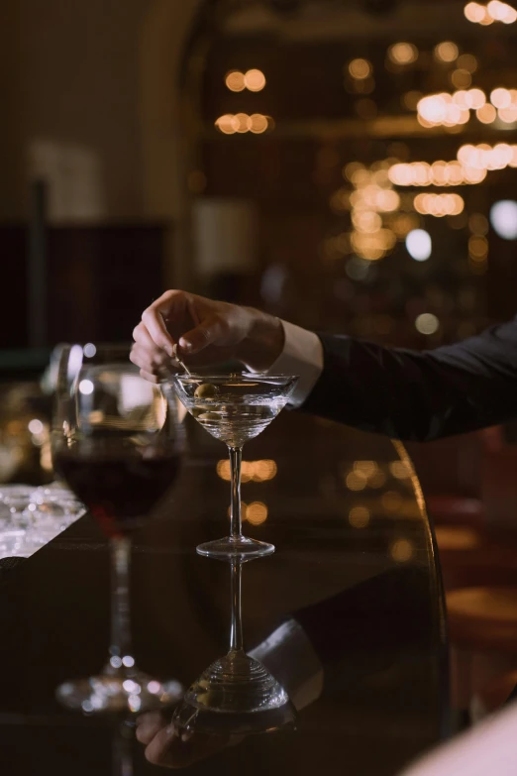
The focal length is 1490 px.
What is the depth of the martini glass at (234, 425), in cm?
138.7
